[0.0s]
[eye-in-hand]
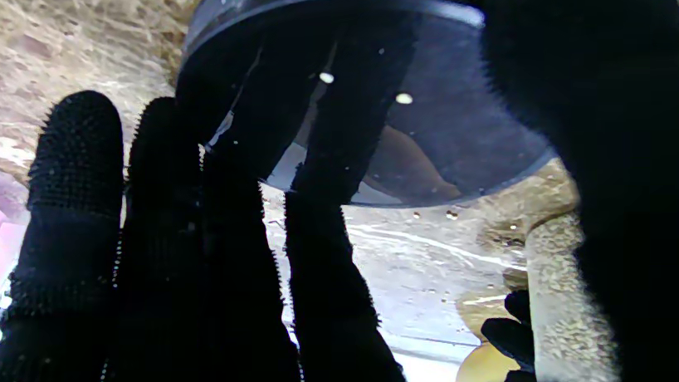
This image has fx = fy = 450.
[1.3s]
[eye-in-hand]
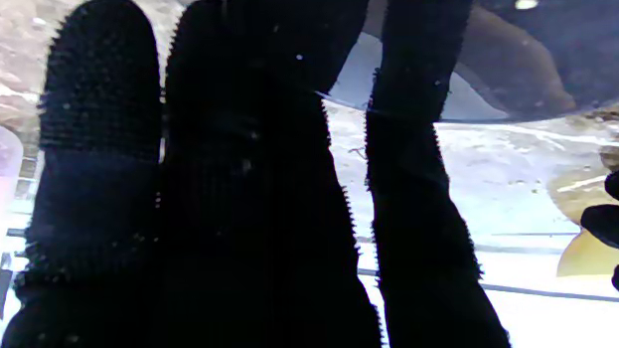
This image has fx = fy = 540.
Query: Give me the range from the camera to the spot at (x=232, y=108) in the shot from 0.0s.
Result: 10.1 centimetres
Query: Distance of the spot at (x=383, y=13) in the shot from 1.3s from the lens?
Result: 9.3 centimetres
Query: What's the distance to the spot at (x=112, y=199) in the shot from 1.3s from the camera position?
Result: 9.4 centimetres
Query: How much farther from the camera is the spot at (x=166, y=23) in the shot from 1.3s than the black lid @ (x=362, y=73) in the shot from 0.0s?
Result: 4.2 centimetres
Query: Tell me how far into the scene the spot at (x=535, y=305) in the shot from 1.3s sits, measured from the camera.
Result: 85.3 centimetres
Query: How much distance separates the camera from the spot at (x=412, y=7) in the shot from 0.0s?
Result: 7.3 centimetres
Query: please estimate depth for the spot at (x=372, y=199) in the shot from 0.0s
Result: 13.1 centimetres
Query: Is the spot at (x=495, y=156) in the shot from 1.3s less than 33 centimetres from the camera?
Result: Yep
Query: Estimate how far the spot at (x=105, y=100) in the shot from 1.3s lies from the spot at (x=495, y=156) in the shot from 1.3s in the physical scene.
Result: 18.0 centimetres
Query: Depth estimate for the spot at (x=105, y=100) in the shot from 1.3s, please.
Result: 9.4 centimetres
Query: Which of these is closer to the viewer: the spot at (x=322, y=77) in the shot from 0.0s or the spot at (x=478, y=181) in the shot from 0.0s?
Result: The spot at (x=322, y=77) in the shot from 0.0s
